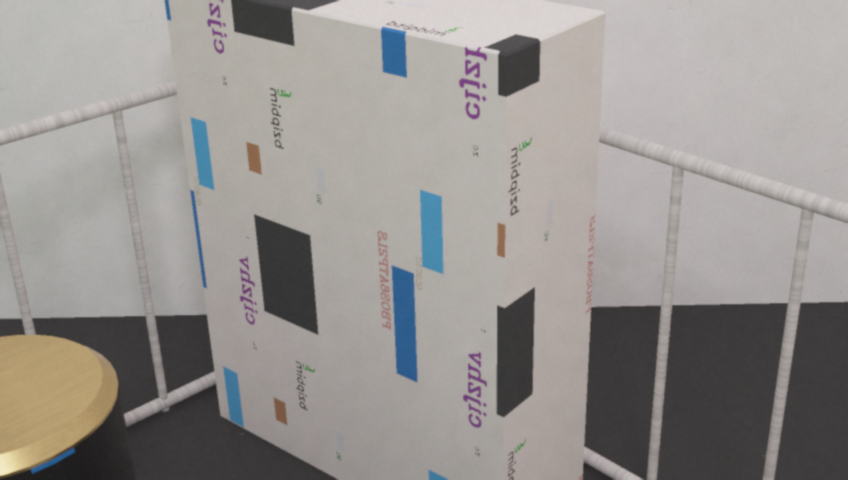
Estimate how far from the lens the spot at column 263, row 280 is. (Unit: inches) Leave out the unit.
17.4
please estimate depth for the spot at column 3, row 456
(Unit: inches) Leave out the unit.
12.0
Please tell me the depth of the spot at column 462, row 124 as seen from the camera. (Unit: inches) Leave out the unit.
13.5
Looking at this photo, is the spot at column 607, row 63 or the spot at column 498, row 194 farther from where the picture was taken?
spot at column 607, row 63
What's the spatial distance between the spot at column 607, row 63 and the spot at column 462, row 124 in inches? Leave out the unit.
7.9
